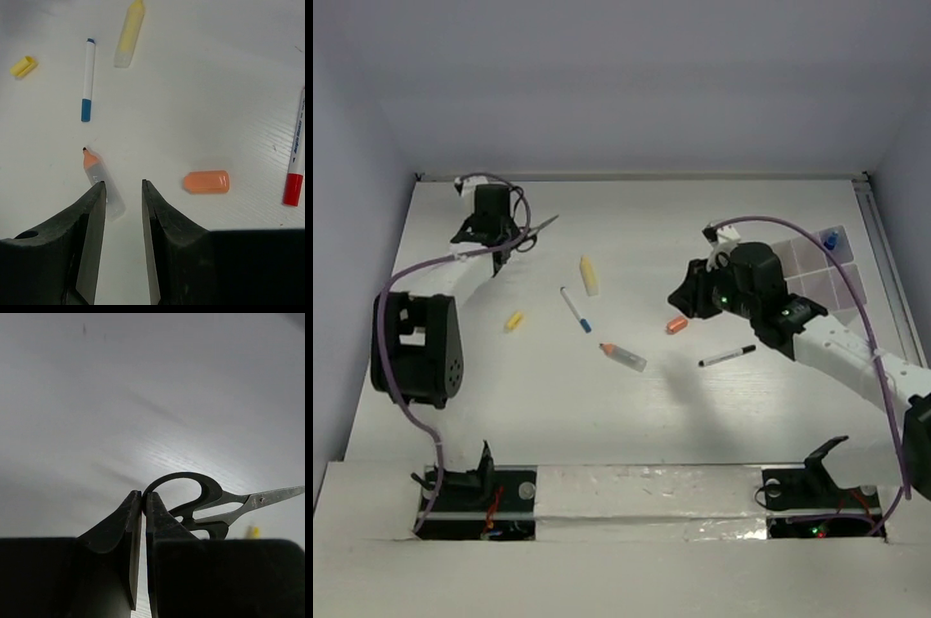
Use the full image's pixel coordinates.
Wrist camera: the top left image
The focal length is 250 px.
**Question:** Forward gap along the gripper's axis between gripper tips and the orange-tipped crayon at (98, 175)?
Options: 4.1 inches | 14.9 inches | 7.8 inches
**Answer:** 4.1 inches

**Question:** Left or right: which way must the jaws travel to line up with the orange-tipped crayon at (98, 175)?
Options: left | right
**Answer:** left

